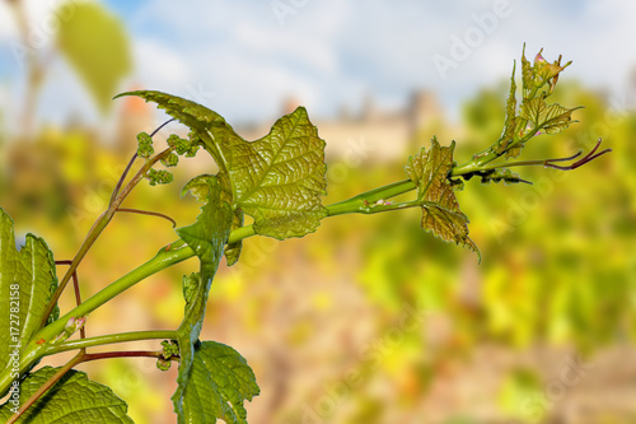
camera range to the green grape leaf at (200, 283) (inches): 11.5
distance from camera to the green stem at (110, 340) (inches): 12.1
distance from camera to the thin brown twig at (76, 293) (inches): 13.3
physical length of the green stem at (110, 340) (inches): 1.6
